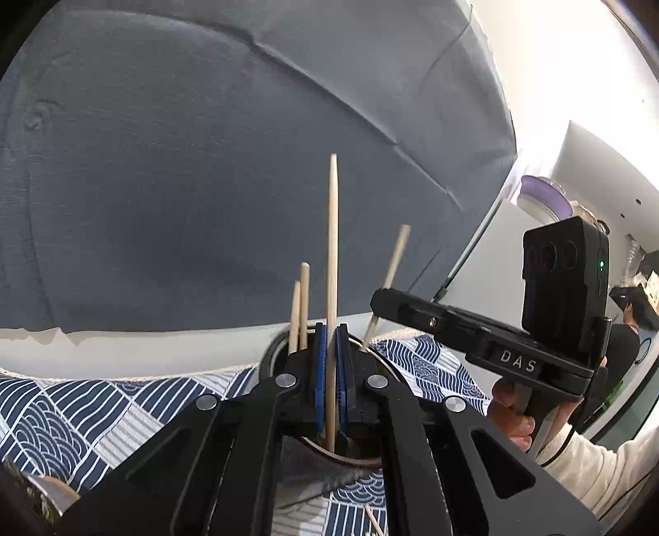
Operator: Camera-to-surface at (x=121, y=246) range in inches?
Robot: 6.5
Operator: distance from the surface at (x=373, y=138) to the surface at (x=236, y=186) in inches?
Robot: 6.2
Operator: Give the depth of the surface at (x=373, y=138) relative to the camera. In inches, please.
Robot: 10.0
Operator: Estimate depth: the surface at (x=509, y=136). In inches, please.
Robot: 18.7
